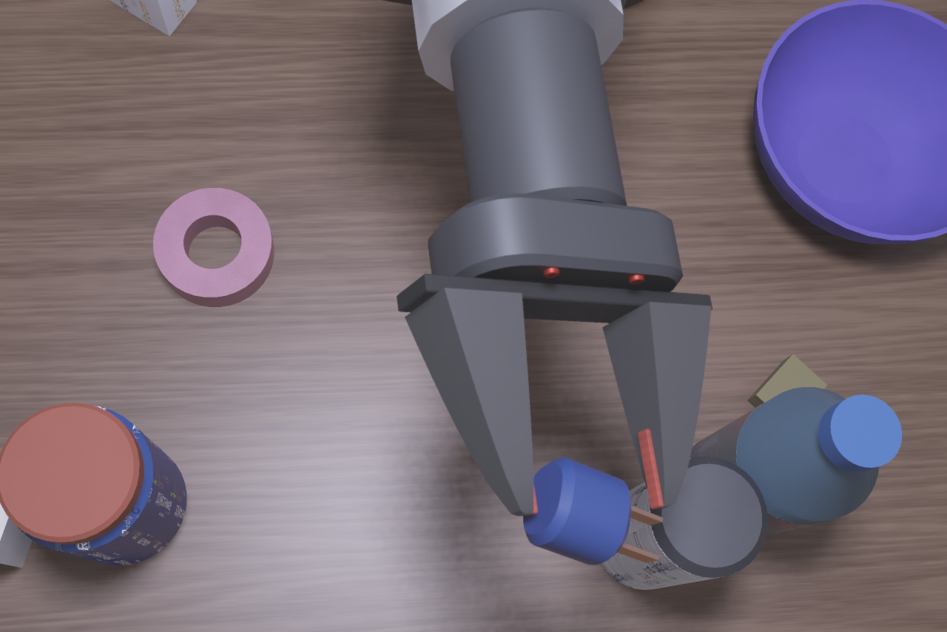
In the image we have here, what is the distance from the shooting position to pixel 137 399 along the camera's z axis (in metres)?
0.612

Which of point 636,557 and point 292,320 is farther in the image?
point 292,320

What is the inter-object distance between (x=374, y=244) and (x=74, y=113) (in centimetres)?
19.4

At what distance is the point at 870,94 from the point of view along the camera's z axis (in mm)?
695

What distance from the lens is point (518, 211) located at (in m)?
0.345

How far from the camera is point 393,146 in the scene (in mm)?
667

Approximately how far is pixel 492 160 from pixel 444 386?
0.256 feet

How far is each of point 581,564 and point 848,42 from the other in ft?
1.159

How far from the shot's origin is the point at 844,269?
671mm

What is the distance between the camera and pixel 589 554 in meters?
0.340

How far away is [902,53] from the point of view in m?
0.677

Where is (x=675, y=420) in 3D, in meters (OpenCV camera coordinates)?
(0.067, 0.035, 0.370)

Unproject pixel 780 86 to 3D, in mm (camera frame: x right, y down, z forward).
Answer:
(186, -139, 675)

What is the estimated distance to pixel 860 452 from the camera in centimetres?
45.1

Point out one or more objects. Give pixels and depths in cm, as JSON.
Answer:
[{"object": "bowl", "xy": [859, 120], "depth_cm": 69.6}, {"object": "bottle", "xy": [809, 453], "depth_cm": 47.4}]

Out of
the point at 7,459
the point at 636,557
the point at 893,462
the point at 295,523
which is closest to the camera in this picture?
the point at 636,557

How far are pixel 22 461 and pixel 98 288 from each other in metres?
0.169

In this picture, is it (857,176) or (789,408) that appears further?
(857,176)
